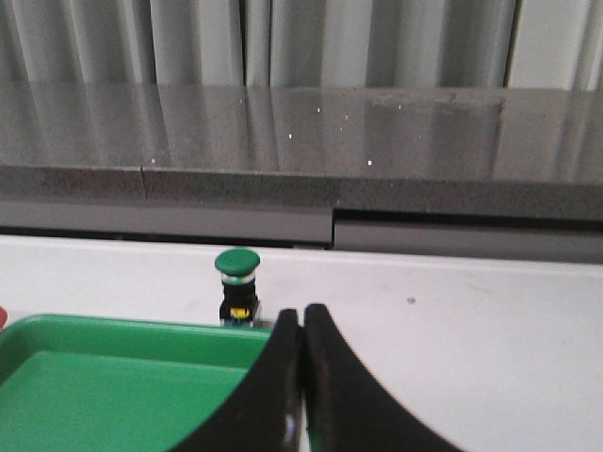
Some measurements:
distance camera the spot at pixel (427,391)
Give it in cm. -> 35.9
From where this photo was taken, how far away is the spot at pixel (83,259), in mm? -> 554
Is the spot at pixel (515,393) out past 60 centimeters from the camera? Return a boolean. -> False
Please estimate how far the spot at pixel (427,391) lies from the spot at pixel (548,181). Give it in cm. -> 27.1
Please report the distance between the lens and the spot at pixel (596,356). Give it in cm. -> 39.3
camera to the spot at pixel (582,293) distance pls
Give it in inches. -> 18.8
